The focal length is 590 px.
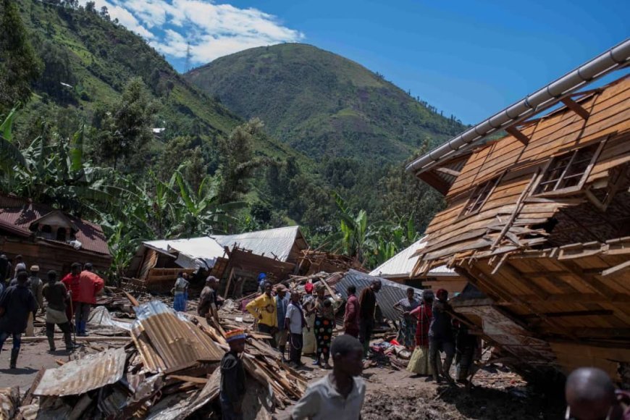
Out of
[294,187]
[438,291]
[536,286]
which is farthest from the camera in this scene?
[294,187]

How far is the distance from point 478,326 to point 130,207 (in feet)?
72.5

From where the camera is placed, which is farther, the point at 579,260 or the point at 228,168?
the point at 228,168

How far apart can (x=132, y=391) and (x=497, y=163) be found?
7120 mm

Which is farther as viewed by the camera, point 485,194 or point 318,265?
point 318,265

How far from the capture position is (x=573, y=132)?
29.1ft

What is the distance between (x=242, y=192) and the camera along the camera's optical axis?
135 ft

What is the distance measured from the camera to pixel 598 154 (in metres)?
7.82

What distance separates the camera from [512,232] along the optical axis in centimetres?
779

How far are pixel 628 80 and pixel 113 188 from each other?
63.7 feet

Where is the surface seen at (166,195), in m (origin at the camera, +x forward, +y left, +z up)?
(29.77, 7.51, 0.71)

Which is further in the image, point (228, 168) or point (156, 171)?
point (156, 171)

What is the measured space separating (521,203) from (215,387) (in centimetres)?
485

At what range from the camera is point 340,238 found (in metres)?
34.9

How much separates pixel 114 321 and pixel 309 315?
16.7 feet

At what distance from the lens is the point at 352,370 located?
4.05 meters

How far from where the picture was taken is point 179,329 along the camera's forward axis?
9312mm

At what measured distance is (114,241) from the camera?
83.1 feet

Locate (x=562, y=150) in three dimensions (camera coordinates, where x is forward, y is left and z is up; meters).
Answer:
(8.69, -3.64, 0.87)

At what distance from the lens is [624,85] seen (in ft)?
28.0

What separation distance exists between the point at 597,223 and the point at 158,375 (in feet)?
21.3

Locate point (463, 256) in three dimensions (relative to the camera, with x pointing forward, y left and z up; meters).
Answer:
(8.25, -2.07, -0.65)

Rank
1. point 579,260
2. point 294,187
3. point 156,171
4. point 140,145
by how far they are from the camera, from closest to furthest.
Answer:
point 579,260
point 140,145
point 156,171
point 294,187
